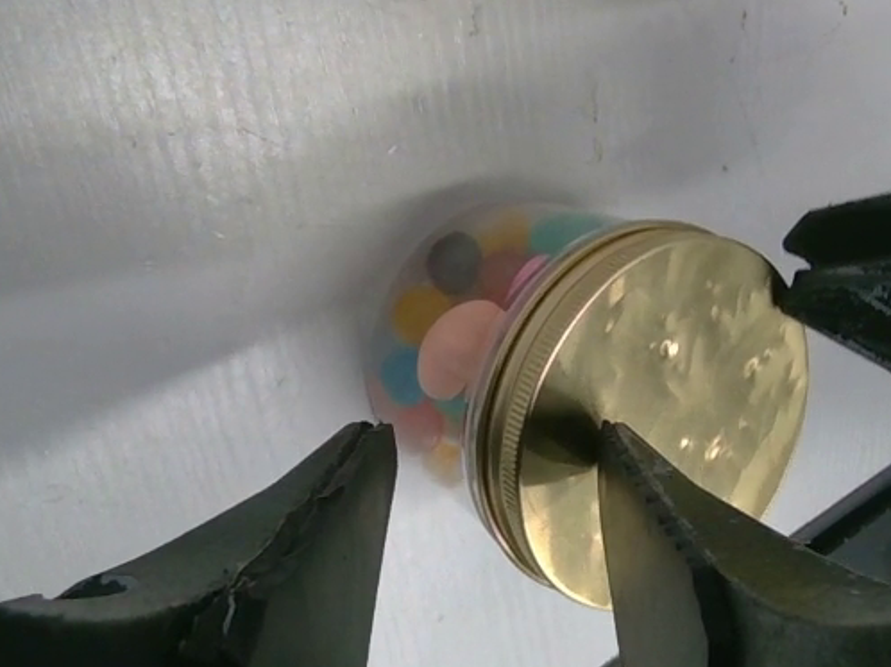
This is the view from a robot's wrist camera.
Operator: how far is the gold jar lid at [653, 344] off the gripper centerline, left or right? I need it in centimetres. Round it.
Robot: 3 centimetres to the right
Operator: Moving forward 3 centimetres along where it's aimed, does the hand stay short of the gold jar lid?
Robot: No
